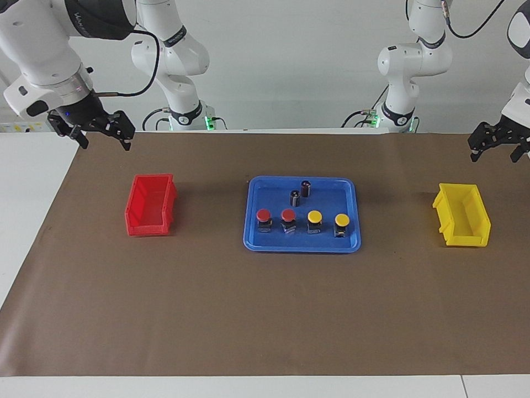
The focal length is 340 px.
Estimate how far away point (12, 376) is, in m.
0.77
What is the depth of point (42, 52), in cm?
49.2
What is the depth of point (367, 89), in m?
1.85
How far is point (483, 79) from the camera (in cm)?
183.3
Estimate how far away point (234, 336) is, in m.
0.83
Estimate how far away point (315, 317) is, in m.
0.86
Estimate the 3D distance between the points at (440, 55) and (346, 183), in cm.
51.7
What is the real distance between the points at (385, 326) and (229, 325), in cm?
38.9
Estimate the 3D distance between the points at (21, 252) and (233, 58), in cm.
120.9
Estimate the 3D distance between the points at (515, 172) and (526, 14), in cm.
71.8
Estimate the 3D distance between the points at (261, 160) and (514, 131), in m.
0.74
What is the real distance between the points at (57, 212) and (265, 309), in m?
0.70
